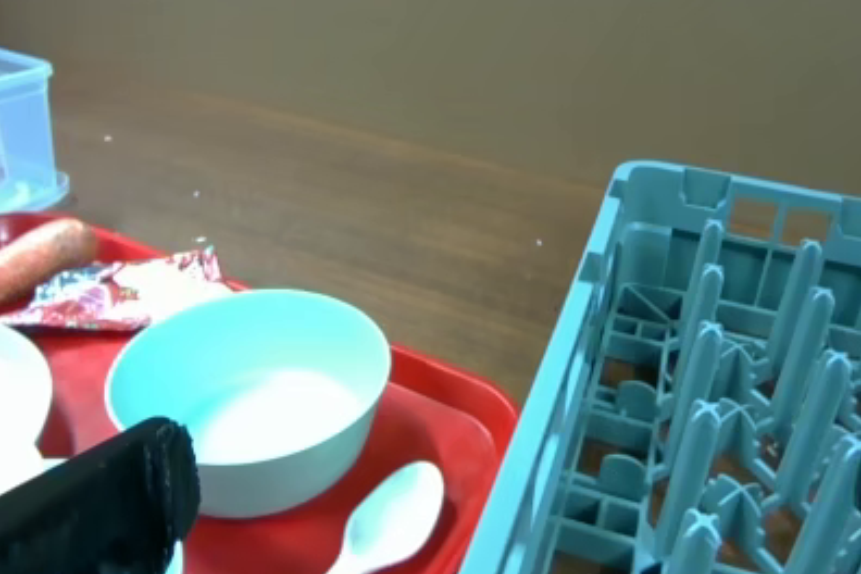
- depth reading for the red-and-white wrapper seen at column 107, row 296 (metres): 0.404
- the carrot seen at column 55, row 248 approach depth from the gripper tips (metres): 0.291
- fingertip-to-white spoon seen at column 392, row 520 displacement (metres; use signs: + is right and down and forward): [-0.055, 0.173, 0.137]
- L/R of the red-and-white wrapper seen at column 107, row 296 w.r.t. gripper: left
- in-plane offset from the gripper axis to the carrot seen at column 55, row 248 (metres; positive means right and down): [-0.280, 0.130]
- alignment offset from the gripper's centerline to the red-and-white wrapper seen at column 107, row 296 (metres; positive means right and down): [-0.242, 0.150]
